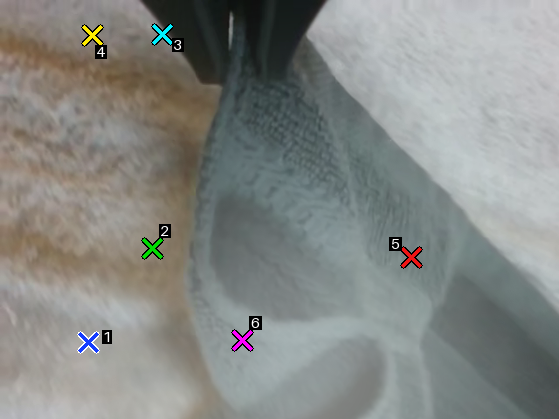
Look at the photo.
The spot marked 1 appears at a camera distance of 223 millimeters.
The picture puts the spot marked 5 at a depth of 176 millimeters.
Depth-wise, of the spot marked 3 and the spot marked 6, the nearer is the spot marked 6.
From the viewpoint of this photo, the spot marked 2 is 228 millimeters away.
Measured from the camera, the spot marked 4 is 224 millimeters away.
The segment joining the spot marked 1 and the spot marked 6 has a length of 110 millimeters.
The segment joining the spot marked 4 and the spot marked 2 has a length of 93 millimeters.
